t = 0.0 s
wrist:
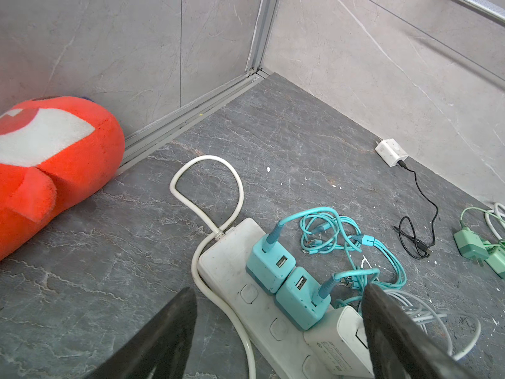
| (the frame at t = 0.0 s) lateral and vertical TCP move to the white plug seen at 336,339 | Right: 0.046 m; down: 0.093 m |
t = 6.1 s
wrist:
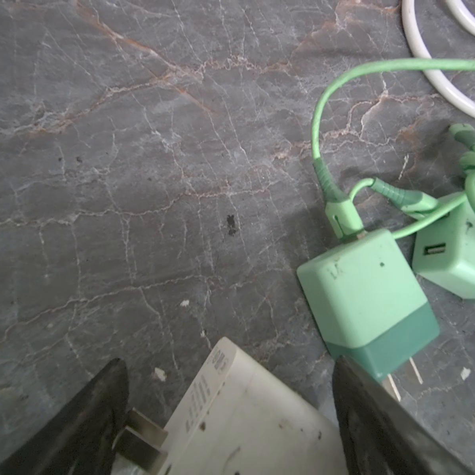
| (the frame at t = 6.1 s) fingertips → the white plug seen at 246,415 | 0.013 m |
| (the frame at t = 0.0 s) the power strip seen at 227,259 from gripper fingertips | 0.146 m |
